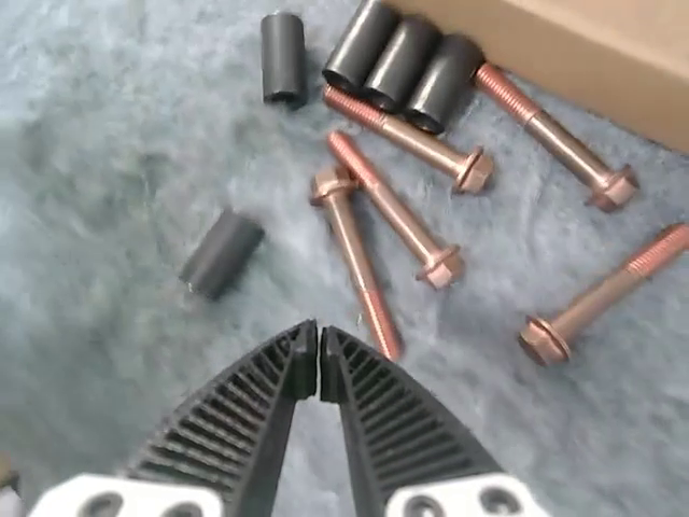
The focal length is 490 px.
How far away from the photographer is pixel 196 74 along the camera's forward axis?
0.730 feet

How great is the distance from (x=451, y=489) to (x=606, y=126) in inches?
6.70

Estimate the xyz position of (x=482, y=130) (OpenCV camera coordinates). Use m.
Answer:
(0.058, -0.050, 0.200)

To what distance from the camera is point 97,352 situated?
20.6 centimetres

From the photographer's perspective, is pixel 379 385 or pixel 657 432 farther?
pixel 657 432

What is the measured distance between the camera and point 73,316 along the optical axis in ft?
0.675

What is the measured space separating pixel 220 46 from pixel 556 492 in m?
0.228

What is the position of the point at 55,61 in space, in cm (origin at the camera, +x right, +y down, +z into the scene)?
(-13.6, -9.2, 23.4)

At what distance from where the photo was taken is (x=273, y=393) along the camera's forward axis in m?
0.105

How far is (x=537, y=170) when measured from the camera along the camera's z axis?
19.2cm

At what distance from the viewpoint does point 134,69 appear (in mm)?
227

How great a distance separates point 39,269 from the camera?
0.692 feet

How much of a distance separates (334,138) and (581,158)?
0.314ft

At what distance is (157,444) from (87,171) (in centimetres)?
17.4

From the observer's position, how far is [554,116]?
7.70 inches

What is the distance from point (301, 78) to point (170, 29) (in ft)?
0.241

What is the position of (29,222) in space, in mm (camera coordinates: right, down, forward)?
(-137, -14, 217)

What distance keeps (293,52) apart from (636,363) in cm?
18.0

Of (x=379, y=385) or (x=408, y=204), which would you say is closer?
(x=379, y=385)

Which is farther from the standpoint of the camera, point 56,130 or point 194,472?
point 56,130

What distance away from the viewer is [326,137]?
20.7cm
